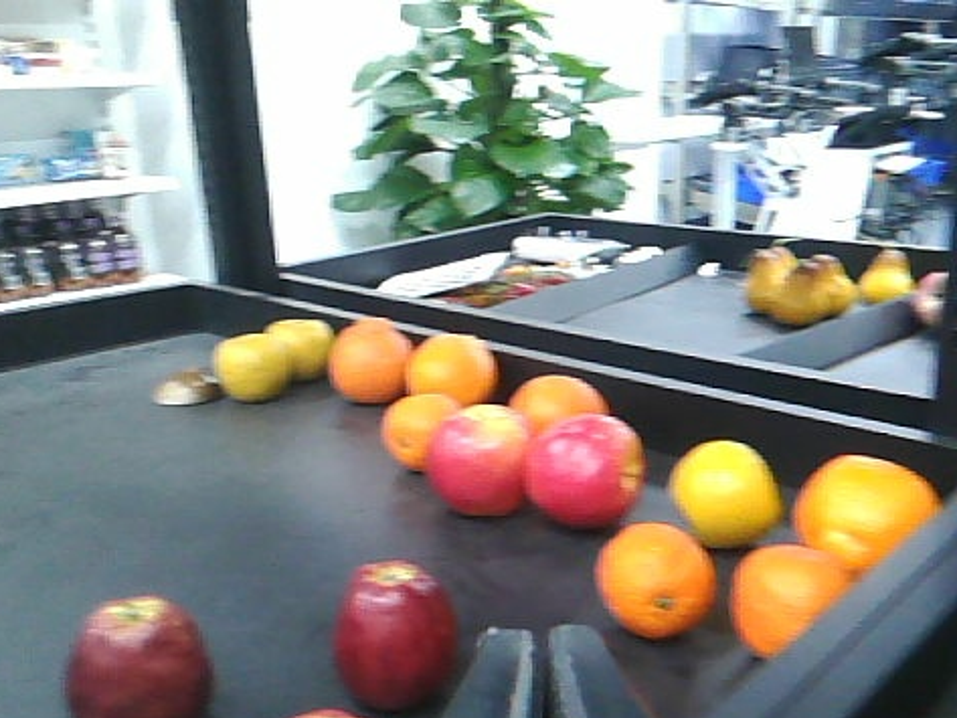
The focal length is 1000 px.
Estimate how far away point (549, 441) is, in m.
0.789
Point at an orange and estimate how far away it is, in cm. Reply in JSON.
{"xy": [656, 577], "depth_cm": 62.9}
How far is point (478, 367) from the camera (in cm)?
104.5
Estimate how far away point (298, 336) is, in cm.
119.3
